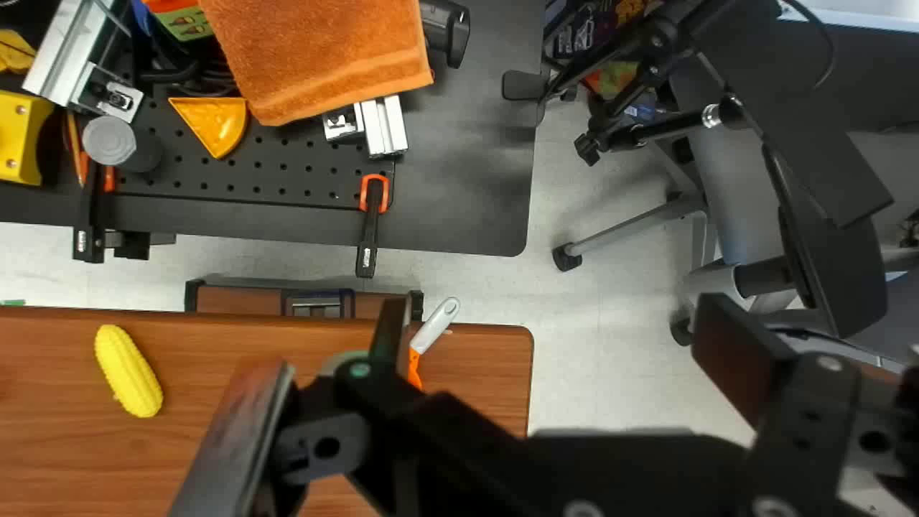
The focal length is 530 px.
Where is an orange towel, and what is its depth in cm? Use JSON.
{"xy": [323, 57], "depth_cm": 47.4}
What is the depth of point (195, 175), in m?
0.528
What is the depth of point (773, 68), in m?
0.380
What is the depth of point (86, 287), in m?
1.228
